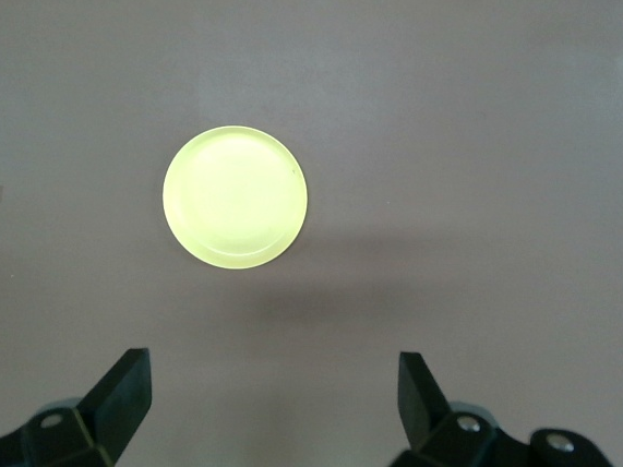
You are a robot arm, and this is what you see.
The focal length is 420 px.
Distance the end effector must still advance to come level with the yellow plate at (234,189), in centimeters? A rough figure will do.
Looks like 40 centimeters.
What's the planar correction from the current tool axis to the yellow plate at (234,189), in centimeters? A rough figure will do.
You'd move 8 centimeters left and 4 centimeters up.
